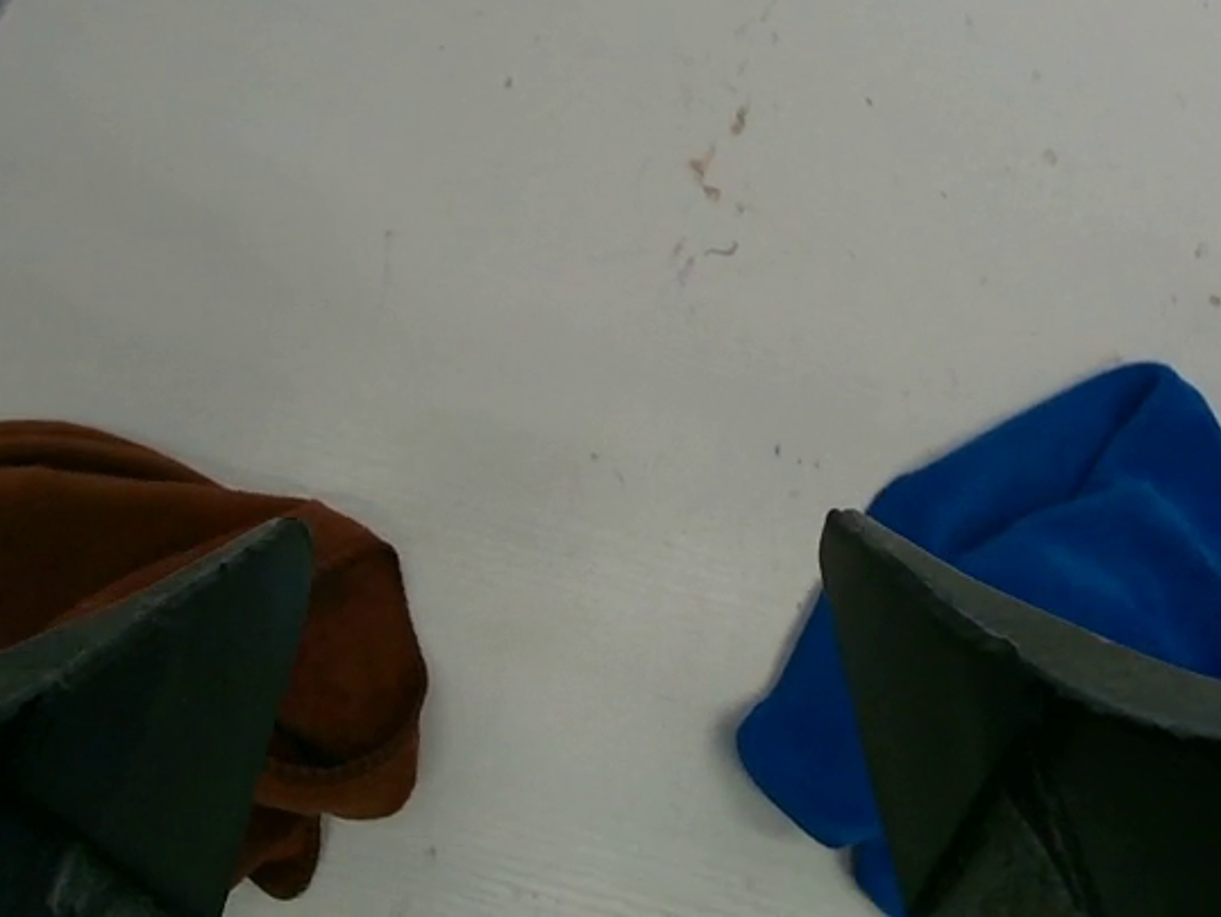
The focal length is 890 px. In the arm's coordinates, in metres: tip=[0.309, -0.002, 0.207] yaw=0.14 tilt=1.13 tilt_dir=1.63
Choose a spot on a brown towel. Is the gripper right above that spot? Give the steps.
Brown towel: at (14, 525)
Spot straight below the gripper: (498, 584)
Error right in the picture: about -0.152 m
Error up in the picture: about 0.013 m
Picture right, in the arm's axes = (cos(yaw), sin(yaw)) = (cos(0.14), sin(0.14)) = (0.990, 0.140)
Picture up, in the arm's axes = (-sin(yaw), cos(yaw)) = (-0.140, 0.990)
Move = error right * picture right + error up * picture up = -0.152 * (0.990, 0.140) + 0.013 * (-0.140, 0.990) = (-0.152, -0.008) m
Target = tip + move = (0.309, -0.002) + (-0.152, -0.008) = (0.157, -0.010) m
Length of the move = sqrt((-0.152)^2 + (-0.008)^2) = 0.152 m
Lined up (within 0.02 m)? 0.152 >= 0.02, so no
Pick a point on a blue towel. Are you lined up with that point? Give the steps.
Blue towel: at (1097, 507)
Spot straight below the gripper: (498, 584)
Error right in the picture: about 0.231 m
Error up in the picture: about 0.029 m
Picture right, in the arm's axes = (cos(yaw), sin(yaw)) = (cos(0.14), sin(0.14)) = (0.990, 0.140)
Picture up, in the arm's axes = (-sin(yaw), cos(yaw)) = (-0.140, 0.990)
Move = error right * picture right + error up * picture up = 0.231 * (0.990, 0.140) + 0.029 * (-0.140, 0.990) = (0.225, 0.061) m
Target = tip + move = (0.309, -0.002) + (0.225, 0.061) = (0.534, 0.059) m
Length of the move = sqrt(0.225^2 + 0.061^2) = 0.233 m
Lined up (within 0.02 m)? 0.233 >= 0.02, so no
